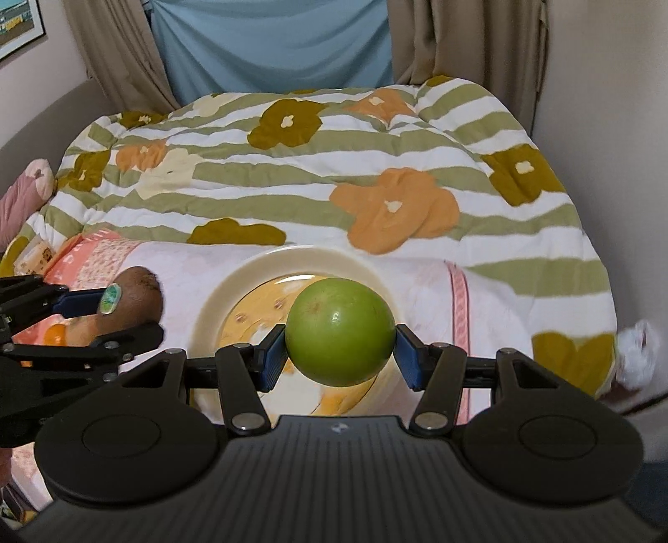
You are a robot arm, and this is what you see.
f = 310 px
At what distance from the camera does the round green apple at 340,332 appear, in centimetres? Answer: 11.3
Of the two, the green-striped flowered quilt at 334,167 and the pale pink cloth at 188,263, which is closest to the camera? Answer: pale pink cloth
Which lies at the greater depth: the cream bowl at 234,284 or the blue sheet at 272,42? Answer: blue sheet
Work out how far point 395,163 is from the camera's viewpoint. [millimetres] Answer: 731
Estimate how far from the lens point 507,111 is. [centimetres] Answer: 79.1
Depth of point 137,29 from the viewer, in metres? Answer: 0.941
